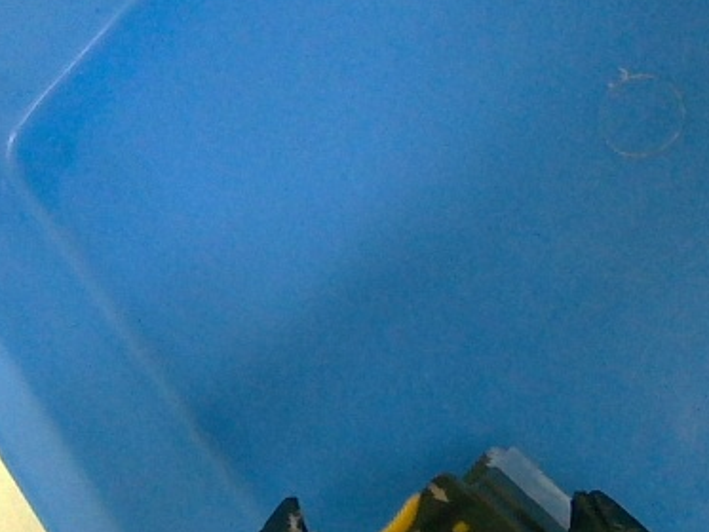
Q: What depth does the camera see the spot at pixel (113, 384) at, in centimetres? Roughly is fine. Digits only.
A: 16
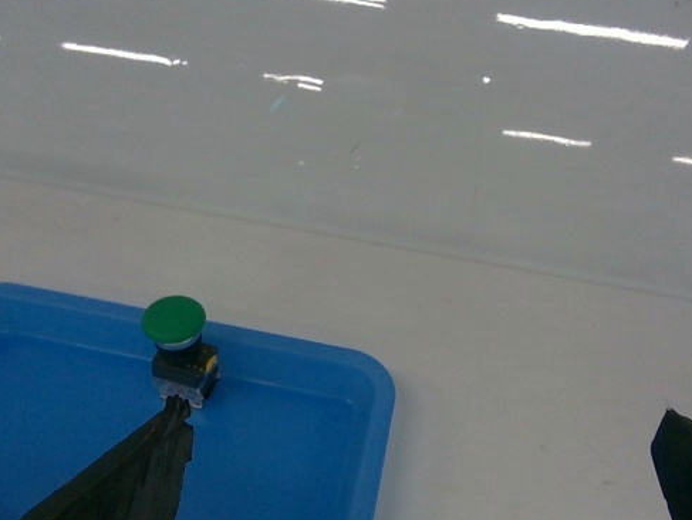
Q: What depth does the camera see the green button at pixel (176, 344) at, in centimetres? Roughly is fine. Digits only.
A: 34
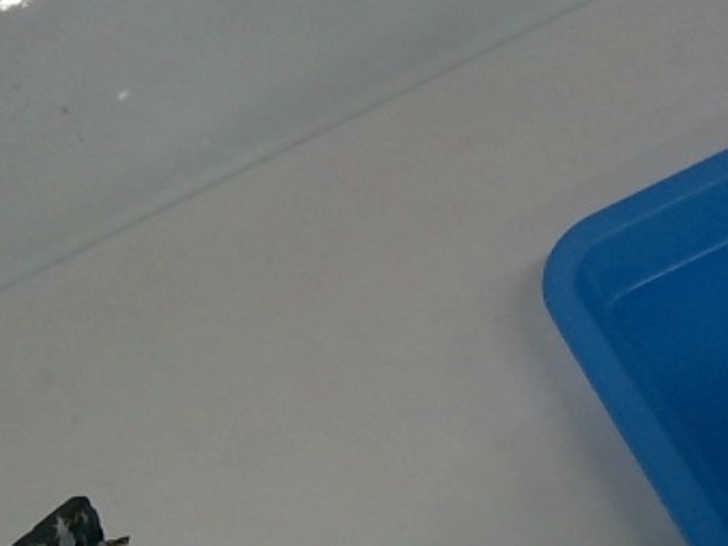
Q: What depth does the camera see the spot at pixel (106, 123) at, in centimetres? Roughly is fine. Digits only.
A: 49
